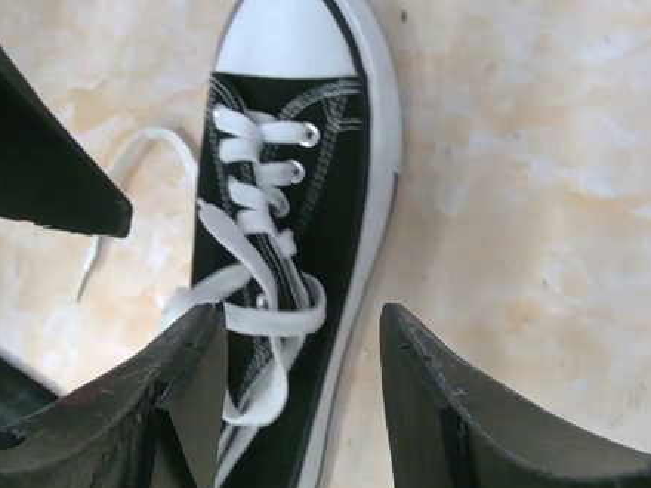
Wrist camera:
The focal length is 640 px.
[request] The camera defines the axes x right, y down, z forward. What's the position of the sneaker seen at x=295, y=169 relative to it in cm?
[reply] (-0.8, -2.5, 26.6)
